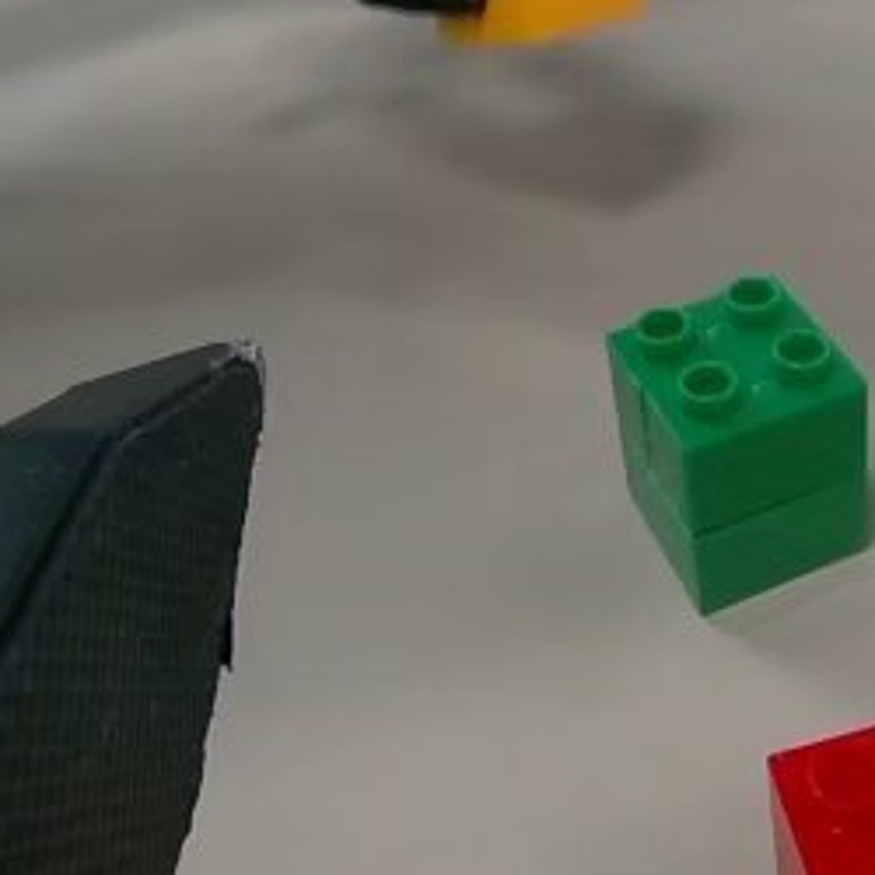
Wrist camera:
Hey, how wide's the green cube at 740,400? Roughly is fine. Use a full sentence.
A grasp on the green cube at 740,400 requires a jaw opening of about 0.04 m.
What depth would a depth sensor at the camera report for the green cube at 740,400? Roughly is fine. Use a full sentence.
The green cube at 740,400 lies at roughly 0.20 m from the camera.
